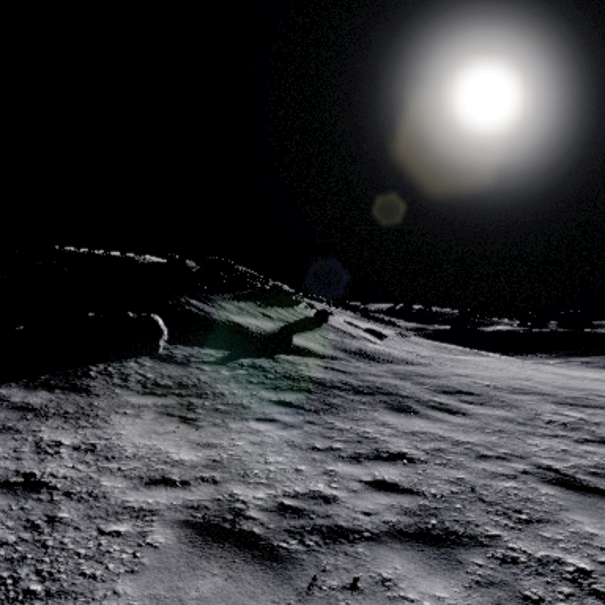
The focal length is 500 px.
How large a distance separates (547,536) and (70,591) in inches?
152

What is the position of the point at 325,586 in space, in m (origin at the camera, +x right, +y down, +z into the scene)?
(0.20, 2.00, 3.86)

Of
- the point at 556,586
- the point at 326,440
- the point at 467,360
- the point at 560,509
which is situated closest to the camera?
the point at 556,586

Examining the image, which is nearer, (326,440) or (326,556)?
(326,556)

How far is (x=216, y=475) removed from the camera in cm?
598

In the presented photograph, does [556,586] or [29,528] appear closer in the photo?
[556,586]

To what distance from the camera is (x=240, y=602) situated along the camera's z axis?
3.68 m

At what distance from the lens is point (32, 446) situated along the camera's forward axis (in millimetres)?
6704

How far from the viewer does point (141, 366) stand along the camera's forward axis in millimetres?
11592

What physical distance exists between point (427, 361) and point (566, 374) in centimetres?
463

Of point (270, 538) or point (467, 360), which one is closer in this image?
point (270, 538)

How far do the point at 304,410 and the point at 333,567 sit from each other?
5.29 meters

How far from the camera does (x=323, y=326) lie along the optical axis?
2077 cm

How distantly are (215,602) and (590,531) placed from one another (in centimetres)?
346

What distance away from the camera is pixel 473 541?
14.9 feet

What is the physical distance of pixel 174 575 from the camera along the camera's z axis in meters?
3.99

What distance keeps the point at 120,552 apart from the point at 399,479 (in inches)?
118

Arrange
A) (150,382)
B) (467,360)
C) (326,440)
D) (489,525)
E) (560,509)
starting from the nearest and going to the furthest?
(489,525) < (560,509) < (326,440) < (150,382) < (467,360)

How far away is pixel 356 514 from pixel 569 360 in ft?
65.0

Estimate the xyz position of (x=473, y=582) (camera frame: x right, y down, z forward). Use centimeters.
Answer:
(131, 208, 393)

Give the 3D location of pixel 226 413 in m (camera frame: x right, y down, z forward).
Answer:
(-1.20, 1.82, 8.91)

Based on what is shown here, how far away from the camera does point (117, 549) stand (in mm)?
4346

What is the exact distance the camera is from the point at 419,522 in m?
4.90
